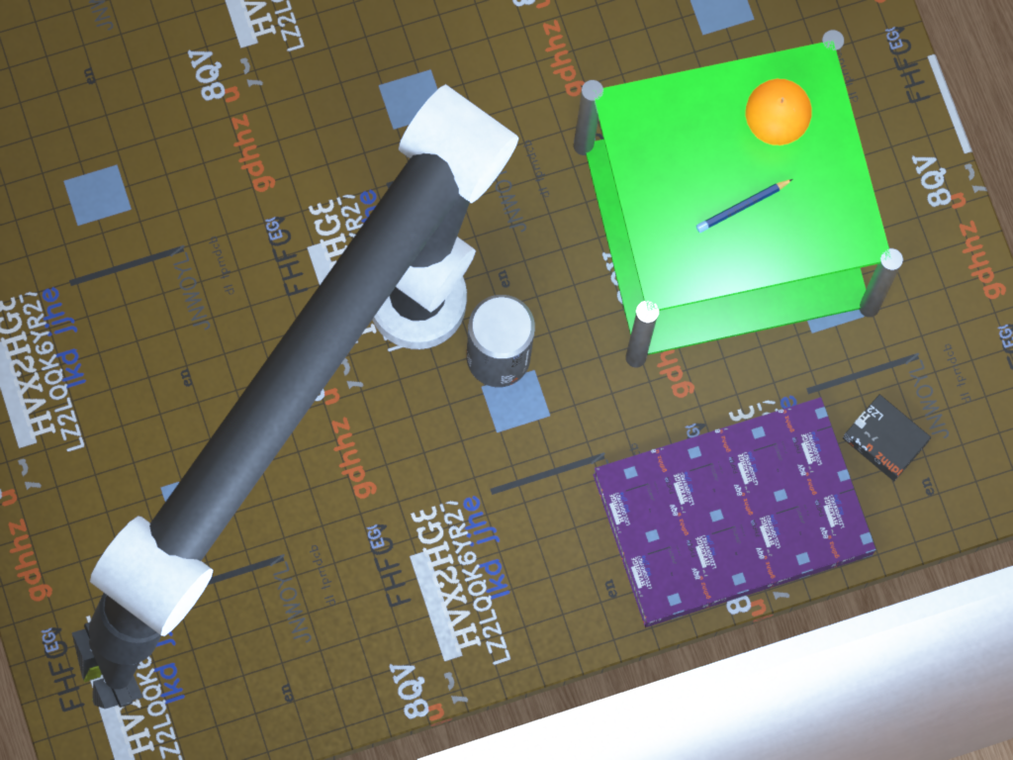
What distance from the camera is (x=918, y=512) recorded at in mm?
3674

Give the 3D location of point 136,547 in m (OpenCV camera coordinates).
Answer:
(-0.338, 0.153, 3.282)

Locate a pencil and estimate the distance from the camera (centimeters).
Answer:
(741, 206), 356.0 centimeters

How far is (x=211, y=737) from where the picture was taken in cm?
359.2

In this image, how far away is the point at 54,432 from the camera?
144.36 inches

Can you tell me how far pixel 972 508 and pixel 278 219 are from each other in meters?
0.77

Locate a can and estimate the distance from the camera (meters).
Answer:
[500, 340], 3.579 meters

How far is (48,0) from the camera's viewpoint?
12.419 ft

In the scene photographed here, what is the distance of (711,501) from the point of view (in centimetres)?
364.1

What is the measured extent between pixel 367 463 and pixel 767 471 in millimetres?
406

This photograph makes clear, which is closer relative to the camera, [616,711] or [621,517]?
[616,711]

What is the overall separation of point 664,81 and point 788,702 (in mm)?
633

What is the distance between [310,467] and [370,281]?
396 mm

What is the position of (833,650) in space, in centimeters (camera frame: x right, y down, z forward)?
(29.3, 24.2, 322.5)

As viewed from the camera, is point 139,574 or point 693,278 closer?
point 139,574

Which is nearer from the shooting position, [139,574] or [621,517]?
[139,574]

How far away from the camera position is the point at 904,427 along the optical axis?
12.038 ft

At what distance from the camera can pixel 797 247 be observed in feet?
11.68

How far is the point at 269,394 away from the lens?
10.846ft
